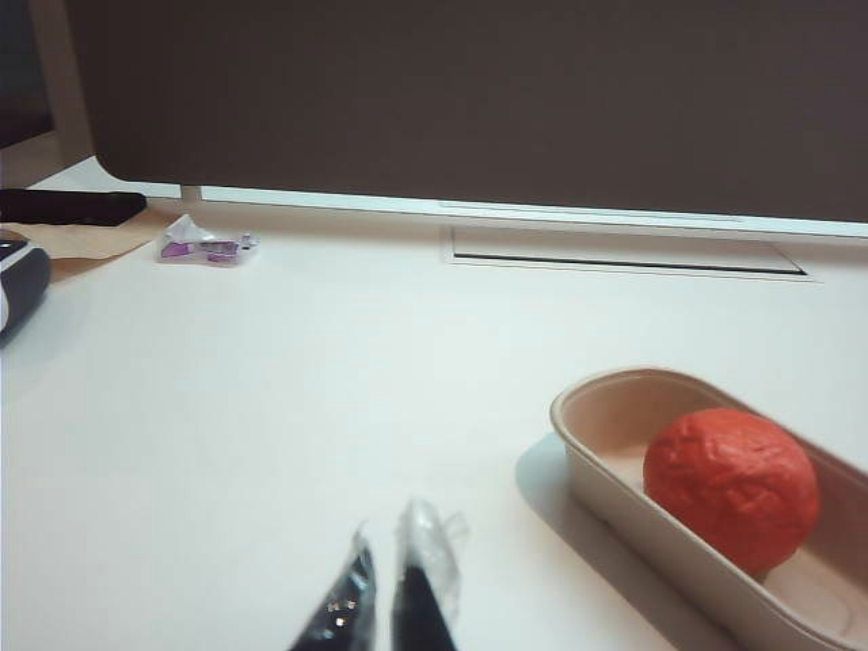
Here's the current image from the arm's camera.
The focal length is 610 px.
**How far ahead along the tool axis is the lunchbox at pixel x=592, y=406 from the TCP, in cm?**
22.3cm

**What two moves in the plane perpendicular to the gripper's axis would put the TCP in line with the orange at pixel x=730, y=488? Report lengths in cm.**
right by 12.8cm, then down by 10.6cm

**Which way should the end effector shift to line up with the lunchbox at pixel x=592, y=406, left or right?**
right

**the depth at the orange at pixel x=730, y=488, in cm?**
26.0cm

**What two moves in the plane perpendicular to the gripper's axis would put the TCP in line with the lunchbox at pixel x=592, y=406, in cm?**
right by 9.1cm, then down by 13.1cm

